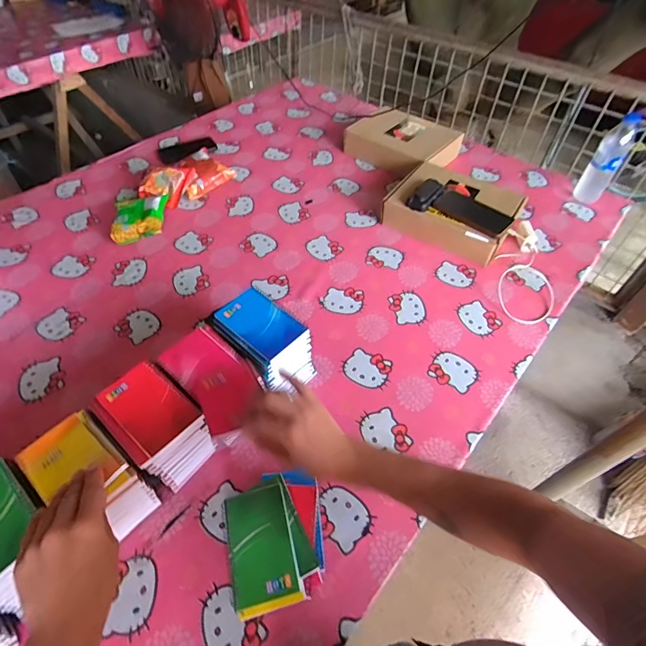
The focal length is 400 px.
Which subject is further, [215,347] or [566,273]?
[566,273]

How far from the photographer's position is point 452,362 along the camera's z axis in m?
0.744

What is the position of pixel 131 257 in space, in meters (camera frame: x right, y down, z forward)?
(-0.442, -0.152, 0.915)

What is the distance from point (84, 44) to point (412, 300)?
2.145m

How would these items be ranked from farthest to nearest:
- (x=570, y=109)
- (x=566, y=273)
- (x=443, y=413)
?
1. (x=570, y=109)
2. (x=566, y=273)
3. (x=443, y=413)

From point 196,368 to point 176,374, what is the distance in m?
0.028

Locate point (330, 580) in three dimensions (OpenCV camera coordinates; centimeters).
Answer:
(1.1, 34.0, 52.4)

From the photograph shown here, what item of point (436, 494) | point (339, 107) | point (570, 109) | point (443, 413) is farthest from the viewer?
point (339, 107)

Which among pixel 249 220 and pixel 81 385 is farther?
pixel 249 220

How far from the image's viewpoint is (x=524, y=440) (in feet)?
5.509

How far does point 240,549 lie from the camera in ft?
1.683

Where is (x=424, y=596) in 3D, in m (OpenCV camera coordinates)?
(0.338, 0.913, 1.320)

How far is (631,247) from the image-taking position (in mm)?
1247

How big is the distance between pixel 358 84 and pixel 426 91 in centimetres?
30.3

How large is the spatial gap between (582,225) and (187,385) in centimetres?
102.4

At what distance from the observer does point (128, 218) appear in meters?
0.925

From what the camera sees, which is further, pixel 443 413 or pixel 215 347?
pixel 443 413

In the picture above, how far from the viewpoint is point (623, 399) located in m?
1.540

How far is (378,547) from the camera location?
550mm

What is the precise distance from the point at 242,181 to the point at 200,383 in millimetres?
747

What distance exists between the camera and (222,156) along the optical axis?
3.955ft

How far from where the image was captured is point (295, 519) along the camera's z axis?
54.3 centimetres

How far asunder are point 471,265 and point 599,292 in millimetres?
825
